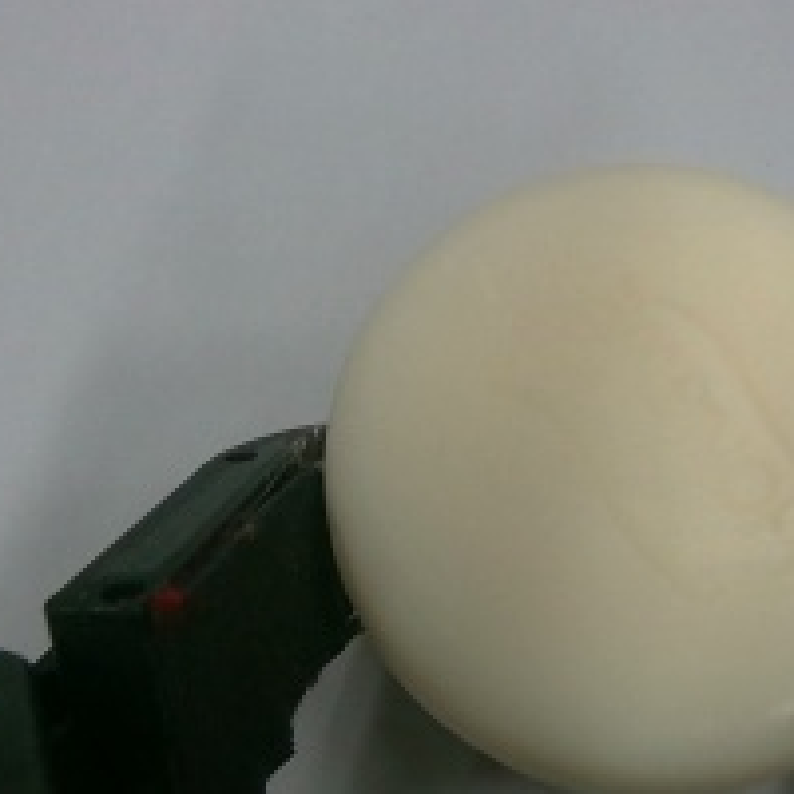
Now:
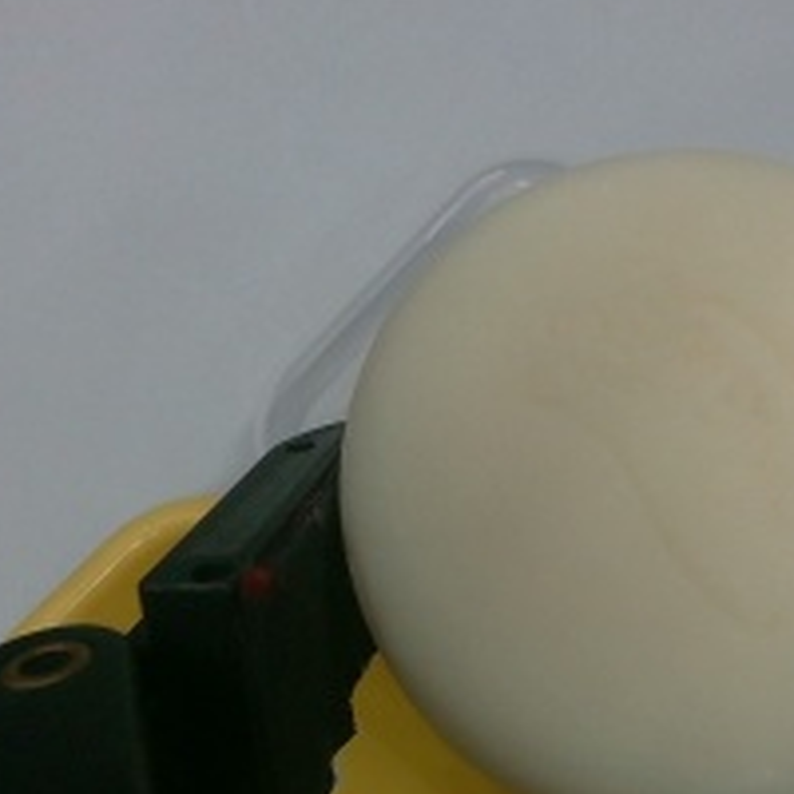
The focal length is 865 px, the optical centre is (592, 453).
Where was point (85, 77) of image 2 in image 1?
out of view
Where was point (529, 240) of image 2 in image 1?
moved
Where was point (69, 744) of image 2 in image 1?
on the gripper
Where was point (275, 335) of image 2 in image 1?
out of view
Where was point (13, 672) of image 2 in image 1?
on the gripper
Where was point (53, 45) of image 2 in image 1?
out of view
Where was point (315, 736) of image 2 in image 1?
on the gripper
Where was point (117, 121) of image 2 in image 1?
out of view
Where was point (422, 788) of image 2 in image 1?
out of view
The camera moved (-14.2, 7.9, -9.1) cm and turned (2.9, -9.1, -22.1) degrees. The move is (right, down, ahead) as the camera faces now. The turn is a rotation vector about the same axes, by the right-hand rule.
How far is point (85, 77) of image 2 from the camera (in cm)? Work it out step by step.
Match in image 1: out of view, so can't triangulate
Depth by eye ≈ 22.0 cm
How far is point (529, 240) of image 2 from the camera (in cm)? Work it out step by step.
Match in image 1: it moved, so can't triangulate
Depth by eye ≈ 7.7 cm
